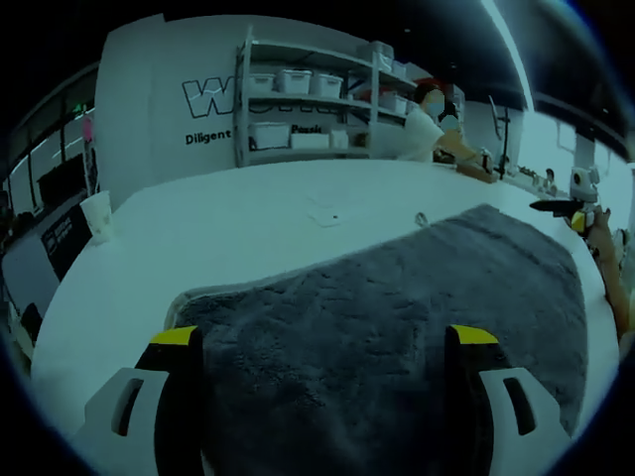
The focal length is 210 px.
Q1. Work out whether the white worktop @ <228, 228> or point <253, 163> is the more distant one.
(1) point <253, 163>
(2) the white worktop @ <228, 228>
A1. 1

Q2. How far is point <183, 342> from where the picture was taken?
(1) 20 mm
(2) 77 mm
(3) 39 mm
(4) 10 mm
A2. 2

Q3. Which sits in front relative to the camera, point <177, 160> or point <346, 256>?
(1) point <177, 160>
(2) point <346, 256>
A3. 2

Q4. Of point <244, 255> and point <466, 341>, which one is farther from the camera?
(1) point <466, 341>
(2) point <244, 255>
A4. 2

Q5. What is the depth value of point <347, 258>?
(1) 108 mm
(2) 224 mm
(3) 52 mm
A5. 2

